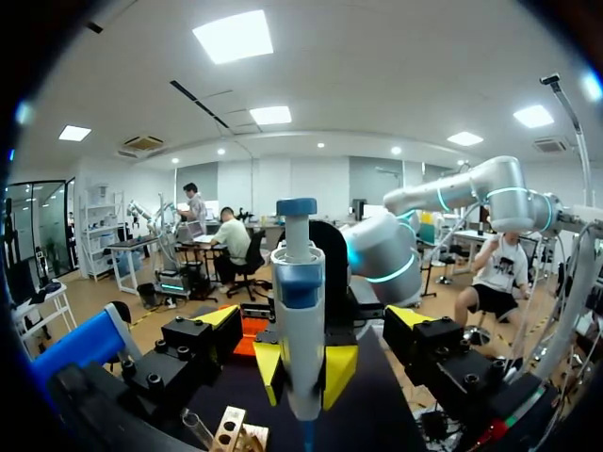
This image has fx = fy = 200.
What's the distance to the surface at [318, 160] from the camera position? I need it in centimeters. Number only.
517
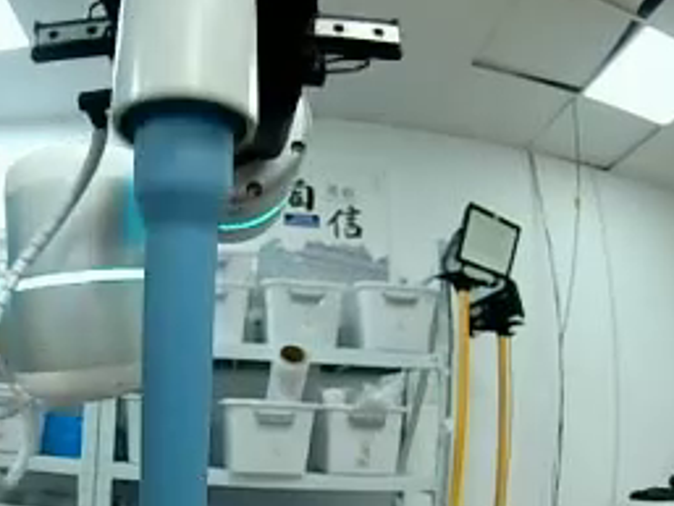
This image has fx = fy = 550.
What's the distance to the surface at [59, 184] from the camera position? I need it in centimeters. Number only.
32
